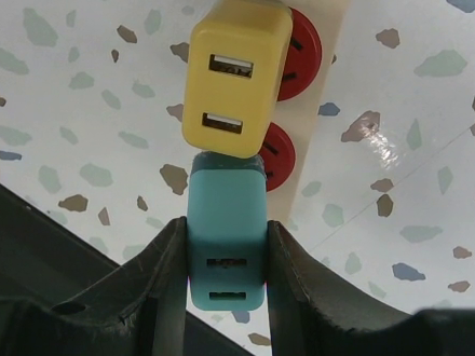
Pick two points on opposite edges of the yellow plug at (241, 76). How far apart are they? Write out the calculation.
Real size ≈ 2.6 cm
Edges: (189, 65), (279, 84)
Size in the image = √((279 - 189)² + (84 - 65)²) = 92 px
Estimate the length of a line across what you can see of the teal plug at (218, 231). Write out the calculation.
Real size ≈ 2.4 cm
Edges: (188, 231), (266, 231)
Size in the image = 266 - 188 = 78 px
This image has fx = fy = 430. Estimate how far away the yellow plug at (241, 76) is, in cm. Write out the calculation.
Distance from the camera = focal length × real size / size in the image = 430 × 2.6 / 92 = 12.2 cm
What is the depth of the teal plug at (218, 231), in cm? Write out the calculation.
Distance from the camera = focal length × real size / size in the image = 430 × 2.4 / 78 = 13.2 cm
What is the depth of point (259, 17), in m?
0.122
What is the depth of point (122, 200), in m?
0.248
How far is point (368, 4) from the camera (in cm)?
17.4
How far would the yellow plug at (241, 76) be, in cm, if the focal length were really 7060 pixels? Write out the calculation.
Distance from the camera = focal length × real size / size in the image = 7060 × 2.6 / 92 = 199.5 cm
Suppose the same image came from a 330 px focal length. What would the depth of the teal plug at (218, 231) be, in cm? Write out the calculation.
Distance from the camera = focal length × real size / size in the image = 330 × 2.4 / 78 = 10.2 cm
